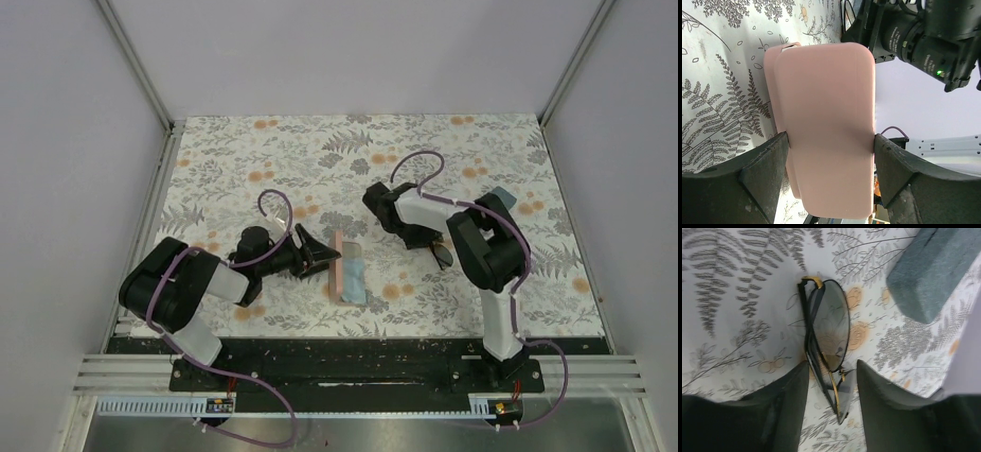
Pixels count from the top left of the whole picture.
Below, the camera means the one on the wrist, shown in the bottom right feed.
Give me the range from the camera to the folded dark sunglasses at [829, 323].
1. 15.0 cm 2. 29.9 cm
1.
How far off is point [880, 370] from whoever took this picture?
1. 92.6 cm 2. 23.5 cm 3. 58.7 cm 4. 37.2 cm
2.
What's the depth of point [872, 301] in this frame?
1. 17.2 cm 2. 8.5 cm
1.
